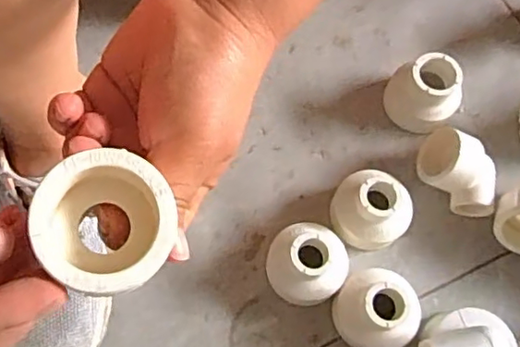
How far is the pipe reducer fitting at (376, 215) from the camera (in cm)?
48.8
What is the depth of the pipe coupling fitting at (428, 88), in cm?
52.3
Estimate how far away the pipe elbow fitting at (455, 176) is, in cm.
49.3
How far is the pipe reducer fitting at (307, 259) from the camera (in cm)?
47.3
